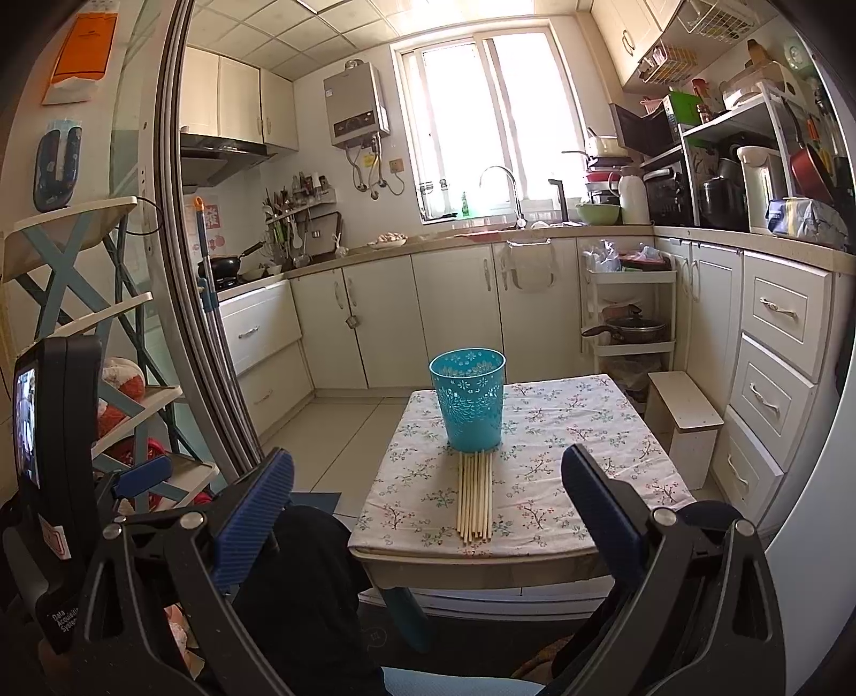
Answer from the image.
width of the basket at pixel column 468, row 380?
109 millimetres
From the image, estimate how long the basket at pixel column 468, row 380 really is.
195 millimetres
